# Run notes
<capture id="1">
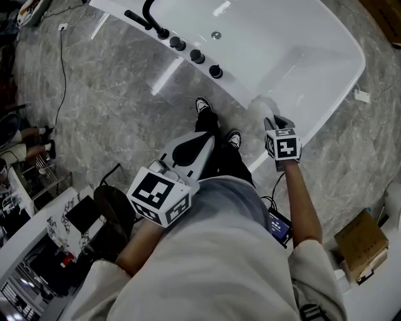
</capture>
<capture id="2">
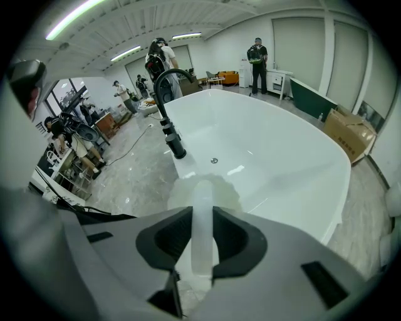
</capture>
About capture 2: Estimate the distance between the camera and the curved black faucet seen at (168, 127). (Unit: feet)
Approx. 1.1 ft.

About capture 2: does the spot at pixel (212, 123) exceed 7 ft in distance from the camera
No.

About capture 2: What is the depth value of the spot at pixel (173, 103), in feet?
Approx. 3.3 ft.

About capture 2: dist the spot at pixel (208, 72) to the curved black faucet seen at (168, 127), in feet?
Approx. 14.0 ft.

